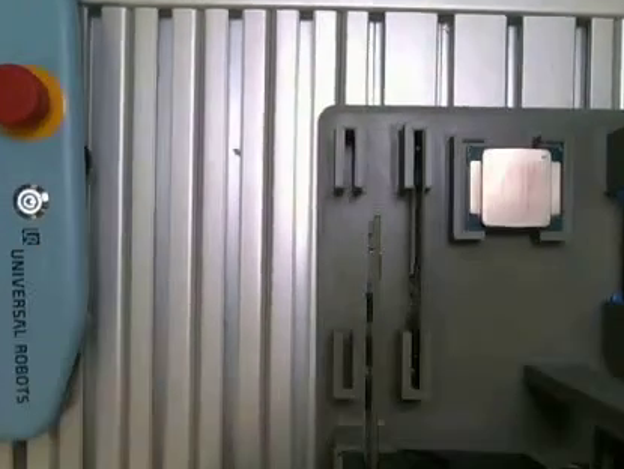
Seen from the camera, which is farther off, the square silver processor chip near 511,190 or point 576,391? square silver processor chip near 511,190
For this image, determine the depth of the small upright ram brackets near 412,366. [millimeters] 308
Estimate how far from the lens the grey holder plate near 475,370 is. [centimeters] 32.1
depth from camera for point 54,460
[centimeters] 32.9
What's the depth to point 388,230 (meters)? 0.328
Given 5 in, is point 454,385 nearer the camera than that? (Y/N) N
